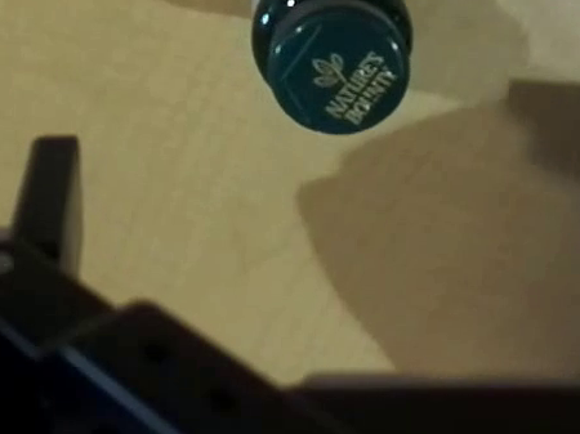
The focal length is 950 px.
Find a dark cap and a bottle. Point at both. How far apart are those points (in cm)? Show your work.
Dark cap: at (339, 57), depth ≈ 27.0 cm
Bottle: at (328, 5), depth ≈ 27.2 cm
Difference across the image ≈ 1.5 cm
Depth difference = 27.2 − 27.0 = 0.2 cm
Total distance = √(difference across the image² + depth difference²) = √(1.5² + 0.2²) = 1.5 cm
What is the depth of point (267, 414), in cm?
8.3
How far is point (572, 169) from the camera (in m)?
0.391
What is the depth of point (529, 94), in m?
0.380
